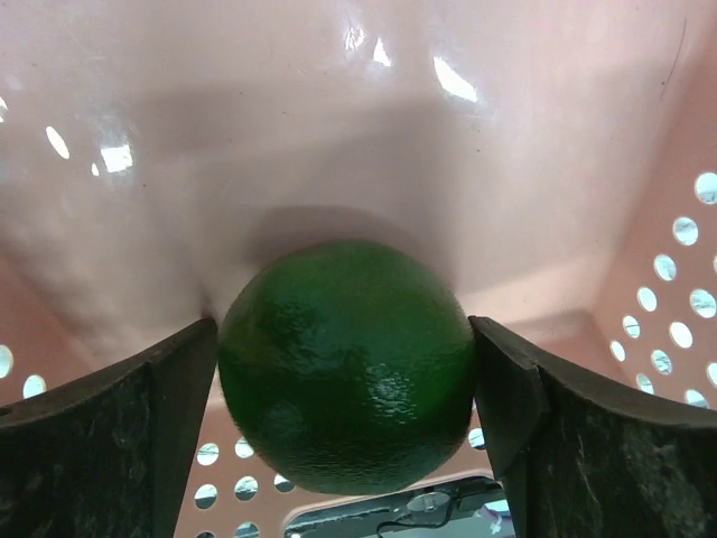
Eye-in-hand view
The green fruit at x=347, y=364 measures 7 centimetres across.
